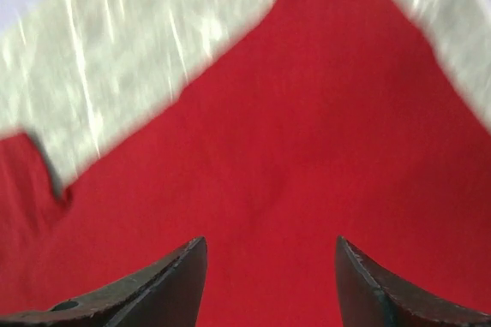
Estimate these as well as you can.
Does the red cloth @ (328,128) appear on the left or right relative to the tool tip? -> right
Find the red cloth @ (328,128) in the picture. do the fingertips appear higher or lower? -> lower
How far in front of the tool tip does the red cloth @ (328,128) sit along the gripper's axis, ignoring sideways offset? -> 16.2 cm
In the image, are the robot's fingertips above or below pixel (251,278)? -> above
